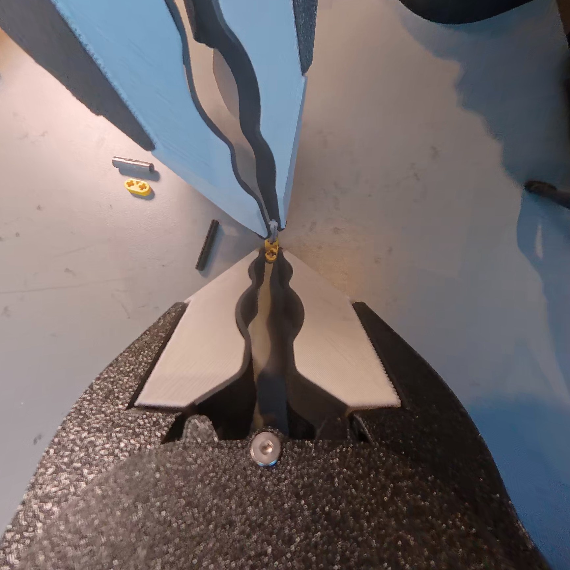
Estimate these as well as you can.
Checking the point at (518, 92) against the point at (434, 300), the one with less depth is the point at (434, 300).
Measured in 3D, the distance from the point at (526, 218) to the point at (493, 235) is 1.0 inches.
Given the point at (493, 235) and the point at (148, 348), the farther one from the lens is the point at (493, 235).
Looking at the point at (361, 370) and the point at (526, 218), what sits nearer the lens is the point at (361, 370).
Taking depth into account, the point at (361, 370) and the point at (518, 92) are 9.3 inches apart.
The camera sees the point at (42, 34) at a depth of 2.4 inches.
